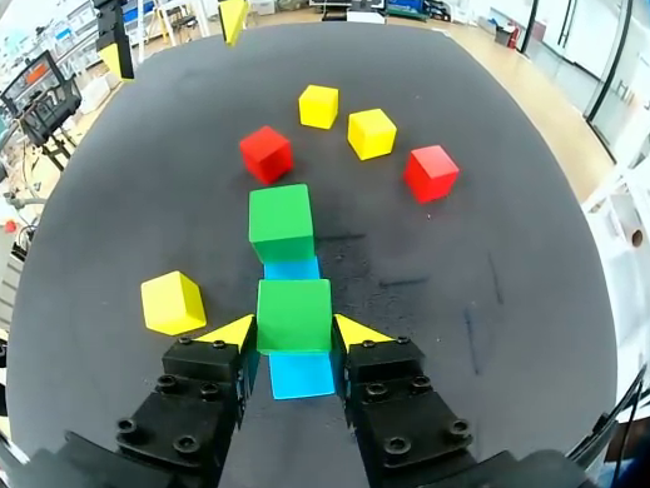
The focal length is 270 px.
The surface at column 312, row 202 is how far from the camera (cm)?
20.0 centimeters
What's the distance from my viewpoint to the surface at column 278, row 409 (cm)?
13.5 centimeters
In this image, is the blue cube near column 299, row 373 over 20 centimeters away from the camera? (Y/N)
N
Is distance camera to the surface at column 213, row 441 smaller than 2.8 centimeters? (Y/N)
N
Guess how far the surface at column 180, row 254 is from the lens. Give it in cm.
17.9 centimeters
